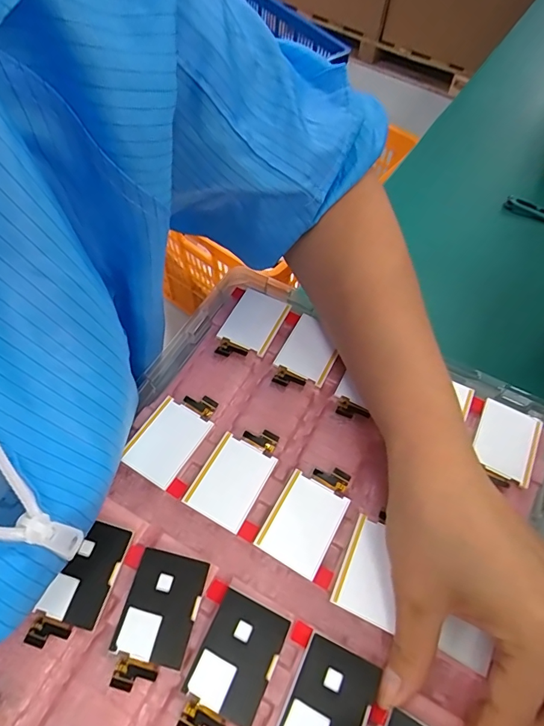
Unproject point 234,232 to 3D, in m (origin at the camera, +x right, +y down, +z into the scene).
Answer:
(-0.023, -0.081, 0.267)

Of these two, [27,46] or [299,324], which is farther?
[299,324]

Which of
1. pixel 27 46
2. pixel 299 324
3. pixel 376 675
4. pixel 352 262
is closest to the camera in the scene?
pixel 27 46

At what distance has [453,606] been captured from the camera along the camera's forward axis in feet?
0.597

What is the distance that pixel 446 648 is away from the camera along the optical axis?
209mm

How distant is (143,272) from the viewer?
212 millimetres

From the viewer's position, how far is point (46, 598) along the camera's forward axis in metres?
0.211

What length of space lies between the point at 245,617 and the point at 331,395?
0.134 meters

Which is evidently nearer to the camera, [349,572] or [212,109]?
[212,109]

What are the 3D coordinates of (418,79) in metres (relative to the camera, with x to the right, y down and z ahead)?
(0.723, -1.399, 2.136)

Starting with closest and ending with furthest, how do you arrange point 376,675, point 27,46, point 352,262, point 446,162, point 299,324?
point 27,46 < point 376,675 < point 352,262 < point 299,324 < point 446,162

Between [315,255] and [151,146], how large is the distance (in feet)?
0.421

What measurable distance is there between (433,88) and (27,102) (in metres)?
2.694

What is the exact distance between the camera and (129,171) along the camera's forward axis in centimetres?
16.5

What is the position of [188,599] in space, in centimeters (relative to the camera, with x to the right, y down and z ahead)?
(-4.1, 11.7, 21.3)

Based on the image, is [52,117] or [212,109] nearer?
[52,117]

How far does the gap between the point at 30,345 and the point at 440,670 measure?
23.6 cm

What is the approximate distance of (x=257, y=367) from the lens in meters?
0.288

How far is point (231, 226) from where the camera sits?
26.2cm

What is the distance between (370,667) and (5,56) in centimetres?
28.1

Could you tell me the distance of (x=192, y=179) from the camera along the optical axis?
0.213 m

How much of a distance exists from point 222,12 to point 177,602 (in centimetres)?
26.4

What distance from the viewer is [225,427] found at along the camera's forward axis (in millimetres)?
264
